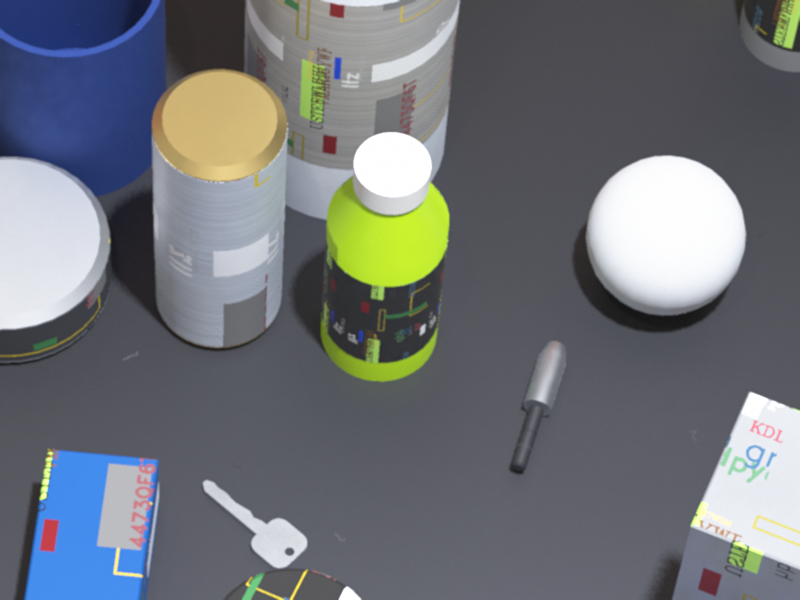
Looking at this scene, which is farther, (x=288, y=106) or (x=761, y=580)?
(x=288, y=106)

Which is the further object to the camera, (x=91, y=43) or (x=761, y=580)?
(x=91, y=43)

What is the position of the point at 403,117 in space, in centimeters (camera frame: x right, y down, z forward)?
(0.1, -7.6, 143.9)

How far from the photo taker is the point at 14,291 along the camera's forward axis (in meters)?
1.427

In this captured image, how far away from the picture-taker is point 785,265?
1.494 meters

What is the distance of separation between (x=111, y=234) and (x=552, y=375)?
0.656 ft

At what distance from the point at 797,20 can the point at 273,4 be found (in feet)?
0.849

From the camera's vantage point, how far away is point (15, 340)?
56.32 inches

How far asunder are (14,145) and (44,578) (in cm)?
21.1

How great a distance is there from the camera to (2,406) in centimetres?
143.9

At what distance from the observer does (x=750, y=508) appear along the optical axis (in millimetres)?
1237

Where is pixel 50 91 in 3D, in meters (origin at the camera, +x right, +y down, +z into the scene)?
(-0.143, -0.086, 1.426)

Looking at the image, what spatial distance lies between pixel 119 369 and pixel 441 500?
147 mm

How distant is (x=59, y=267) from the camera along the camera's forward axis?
1.434 m

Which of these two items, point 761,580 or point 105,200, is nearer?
point 761,580

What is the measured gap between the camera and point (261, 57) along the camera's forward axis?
142.7 centimetres

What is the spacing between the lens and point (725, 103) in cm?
153.7
